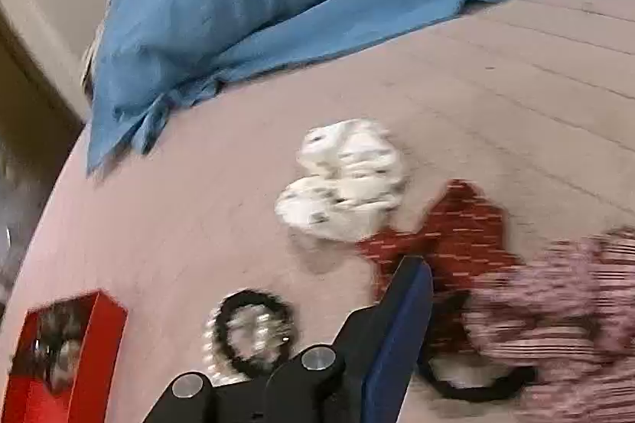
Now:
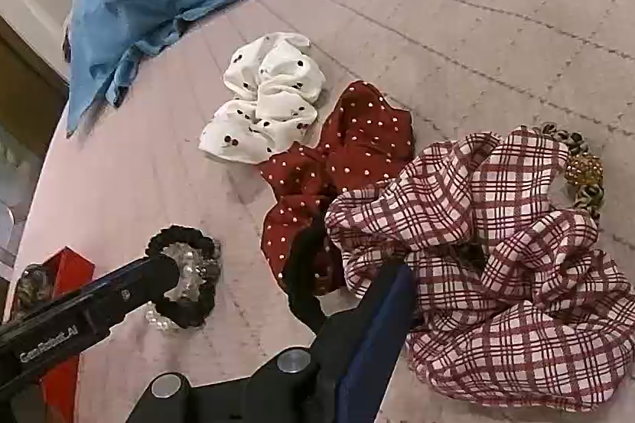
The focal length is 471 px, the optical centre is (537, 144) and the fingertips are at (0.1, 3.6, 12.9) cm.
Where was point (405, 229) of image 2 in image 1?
[546, 305]
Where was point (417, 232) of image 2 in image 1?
[556, 308]
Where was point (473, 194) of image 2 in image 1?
[597, 282]
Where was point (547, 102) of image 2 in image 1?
[617, 206]
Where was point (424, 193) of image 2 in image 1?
[561, 280]
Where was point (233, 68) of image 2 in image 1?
[312, 147]
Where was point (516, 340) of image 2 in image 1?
[626, 384]
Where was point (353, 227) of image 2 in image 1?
[499, 303]
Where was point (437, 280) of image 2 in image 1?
[553, 336]
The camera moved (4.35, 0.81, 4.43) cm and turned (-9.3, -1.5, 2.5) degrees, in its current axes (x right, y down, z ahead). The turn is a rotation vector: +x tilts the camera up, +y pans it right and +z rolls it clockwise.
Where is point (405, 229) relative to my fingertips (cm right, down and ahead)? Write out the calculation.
Same point in image 1: (546, 305)
Lens distortion: small
With the camera's turn undone = (546, 305) rotated by (9.3, 1.5, -2.5) degrees = (563, 223)
Shift in x = 563 − 405 = 158 px
Pixels from centre = 563 − 537 = 26 px
Depth = (focal length × move right − pixels from centre × move ahead) / shift = (471 × 4.35 − 26 × 4.43) / 158 = (2048.85 − 115.18) / 158 = 1933.67 / 158 = 12.2 cm
Right of the camera ≈ -3.6 cm
Down from the camera ≈ 2.3 cm
From the fingertips = (right, down, depth) − fingertips = (-3.6, 2.3, 12.2) − (0.1, 3.6, 12.9) = (-3.7, -1.3, -0.7) cm
Between the fingers? maybe
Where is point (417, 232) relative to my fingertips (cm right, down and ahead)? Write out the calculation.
Same point in image 1: (556, 308)
Lens distortion: small
With the camera's turn undone = (556, 308) rotated by (9.3, 1.5, -2.5) degrees = (573, 225)
Shift in x = 573 − 417 = 156 px
Pixels from centre = 573 − 537 = 36 px
Depth = (focal length × move right − pixels from centre × move ahead) / shift = (471 × 4.35 − 36 × 4.43) / 156 = (2048.85 − 159.48) / 156 = 1889.37 / 156 = 12.1 cm
Right of the camera ≈ -3.2 cm
Down from the camera ≈ 2.4 cm
From the fingertips = (right, down, depth) − fingertips = (-3.2, 2.4, 12.1) − (0.1, 3.6, 12.9) = (-3.3, -1.2, -0.8) cm
Between the fingers? maybe
